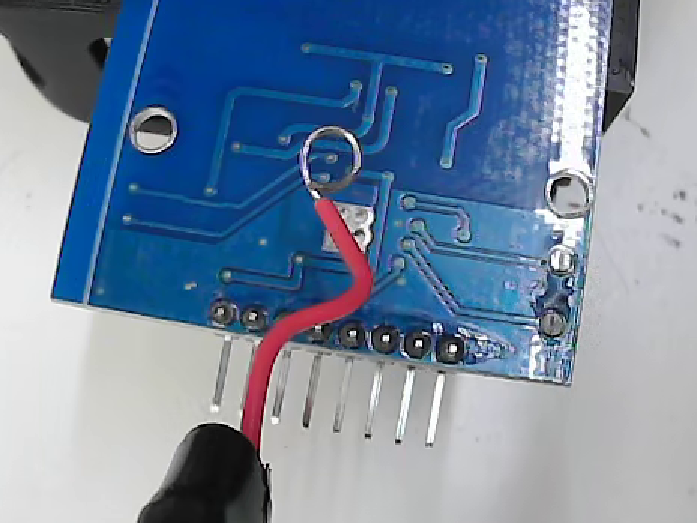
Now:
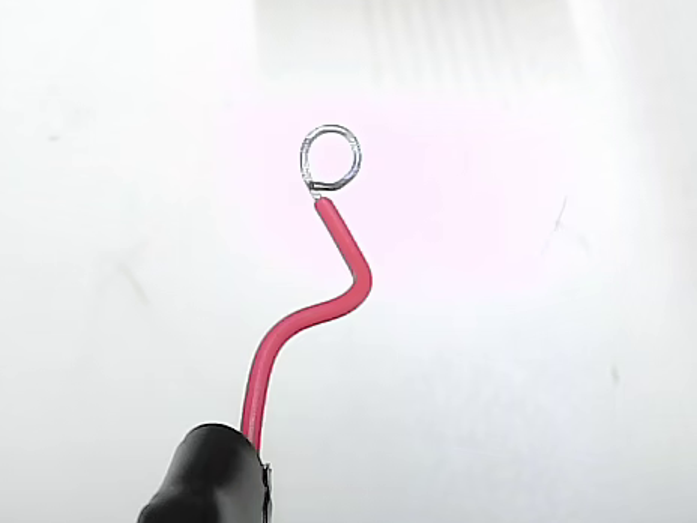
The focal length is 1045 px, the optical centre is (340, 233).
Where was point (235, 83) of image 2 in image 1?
[41, 465]
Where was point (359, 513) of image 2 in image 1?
out of view
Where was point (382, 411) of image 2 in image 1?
out of view
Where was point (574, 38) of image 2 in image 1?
[432, 494]
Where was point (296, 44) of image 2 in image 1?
[112, 432]
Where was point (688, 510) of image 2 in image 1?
out of view
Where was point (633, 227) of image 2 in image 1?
out of view
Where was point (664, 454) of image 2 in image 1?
out of view
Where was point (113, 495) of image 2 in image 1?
out of view
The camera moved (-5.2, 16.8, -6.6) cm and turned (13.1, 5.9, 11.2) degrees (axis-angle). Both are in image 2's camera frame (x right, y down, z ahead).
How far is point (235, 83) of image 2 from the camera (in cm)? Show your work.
In image 1: (41, 465)
Lens distortion: too large to triangulate
Estimated depth ≈ 28.2 cm
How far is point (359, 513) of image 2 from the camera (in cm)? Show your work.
In image 1: out of view, so can't triangulate
Estimated depth ≈ 23.1 cm
